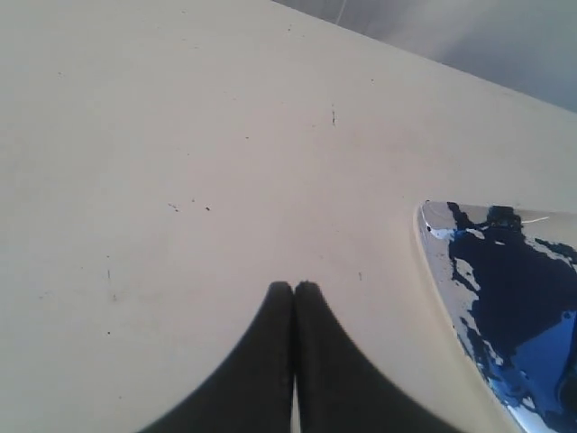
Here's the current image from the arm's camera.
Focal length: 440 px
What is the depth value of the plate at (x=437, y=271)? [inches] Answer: approx. 13.4 in
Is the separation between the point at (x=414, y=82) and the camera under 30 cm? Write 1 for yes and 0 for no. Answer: 0
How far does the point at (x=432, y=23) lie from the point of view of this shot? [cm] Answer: approx. 65.9 cm
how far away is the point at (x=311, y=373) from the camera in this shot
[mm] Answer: approx. 75 mm
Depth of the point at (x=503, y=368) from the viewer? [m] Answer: approx. 0.301 m
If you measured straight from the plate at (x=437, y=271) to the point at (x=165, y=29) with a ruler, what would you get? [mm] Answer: approx. 358 mm
